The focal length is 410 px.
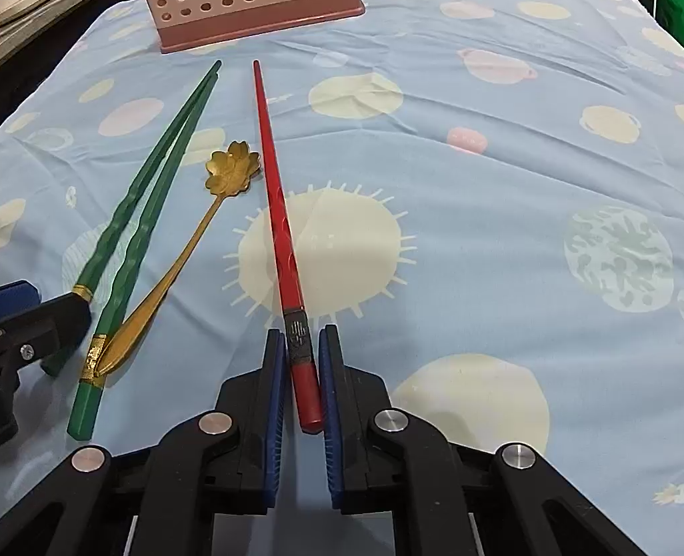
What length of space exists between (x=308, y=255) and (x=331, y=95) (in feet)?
0.37

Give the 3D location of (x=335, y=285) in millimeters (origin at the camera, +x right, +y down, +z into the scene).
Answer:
(-2, 2, 142)

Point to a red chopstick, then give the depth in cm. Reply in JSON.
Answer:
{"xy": [273, 193], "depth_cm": 16.7}

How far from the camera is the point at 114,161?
0.21 m

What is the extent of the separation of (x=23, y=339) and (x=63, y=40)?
2.218ft

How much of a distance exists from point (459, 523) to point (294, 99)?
219 millimetres

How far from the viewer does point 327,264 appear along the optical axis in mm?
148

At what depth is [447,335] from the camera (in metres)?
0.13

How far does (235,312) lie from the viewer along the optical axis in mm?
140

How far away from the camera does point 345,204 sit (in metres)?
0.16

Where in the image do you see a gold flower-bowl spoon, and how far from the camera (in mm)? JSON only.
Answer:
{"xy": [194, 233], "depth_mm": 164}

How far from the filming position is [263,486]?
65mm

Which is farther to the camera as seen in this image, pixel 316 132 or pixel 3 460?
pixel 316 132

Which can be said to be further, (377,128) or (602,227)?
(377,128)

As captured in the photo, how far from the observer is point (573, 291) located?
12.9 centimetres

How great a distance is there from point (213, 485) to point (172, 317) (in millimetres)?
88

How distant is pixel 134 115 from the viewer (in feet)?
0.77

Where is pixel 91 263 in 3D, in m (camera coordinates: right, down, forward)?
(-0.107, -0.004, 0.154)

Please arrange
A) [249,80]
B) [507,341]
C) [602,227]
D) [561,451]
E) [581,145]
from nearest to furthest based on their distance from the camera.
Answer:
[561,451]
[507,341]
[602,227]
[581,145]
[249,80]
